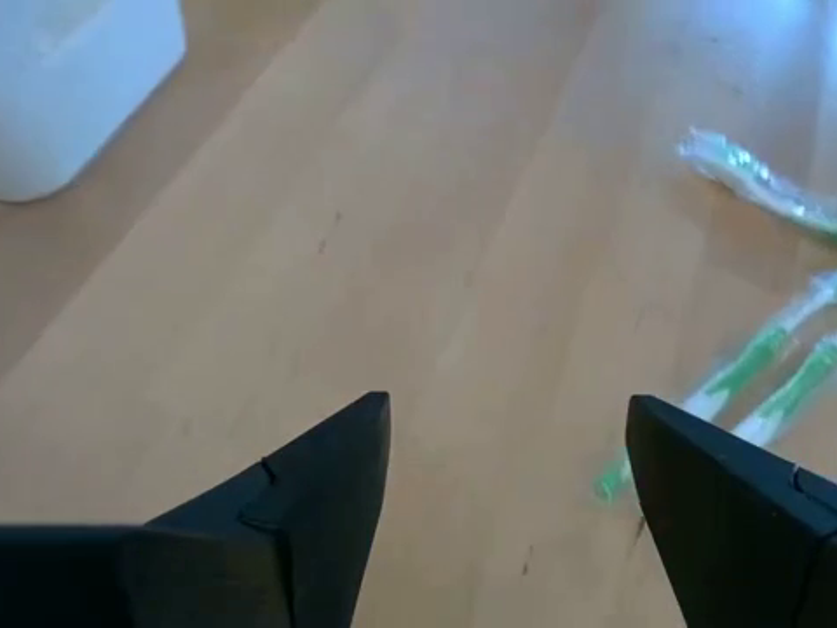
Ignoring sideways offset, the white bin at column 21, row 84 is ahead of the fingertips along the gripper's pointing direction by 11.4 centimeters.
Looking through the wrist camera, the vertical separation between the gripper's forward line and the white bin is 6.6 centimeters up.
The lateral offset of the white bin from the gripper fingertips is 16.2 centimeters left.
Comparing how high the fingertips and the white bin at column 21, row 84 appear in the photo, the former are lower.
